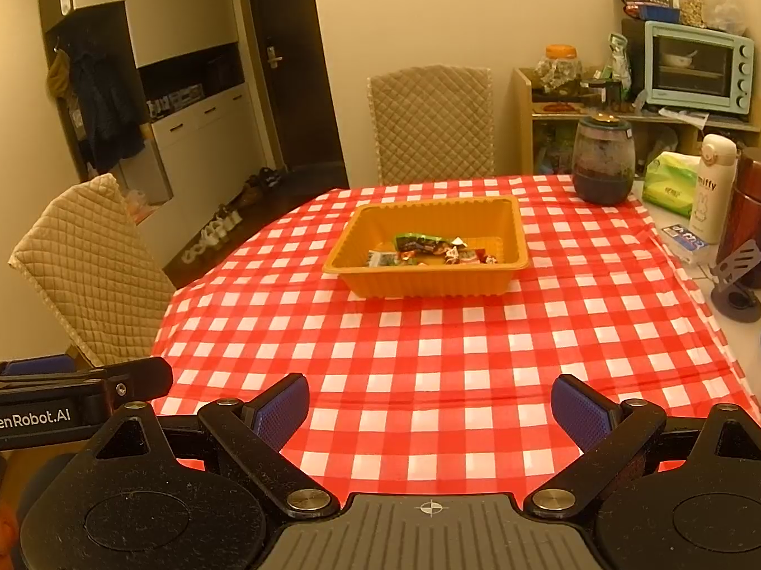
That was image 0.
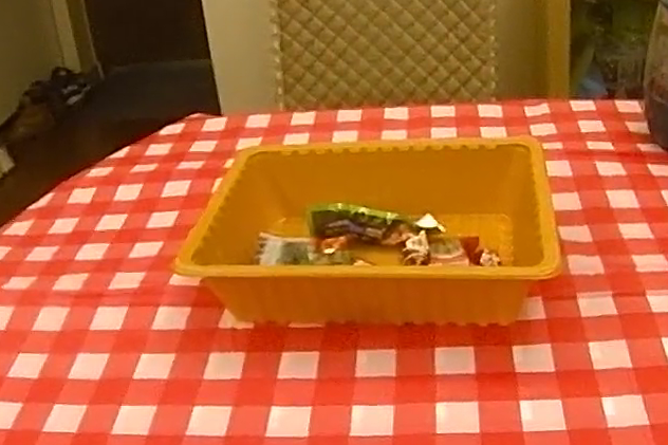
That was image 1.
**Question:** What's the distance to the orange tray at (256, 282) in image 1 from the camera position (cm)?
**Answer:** 58.0 cm

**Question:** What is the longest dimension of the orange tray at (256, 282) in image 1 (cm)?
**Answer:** 28.5 cm

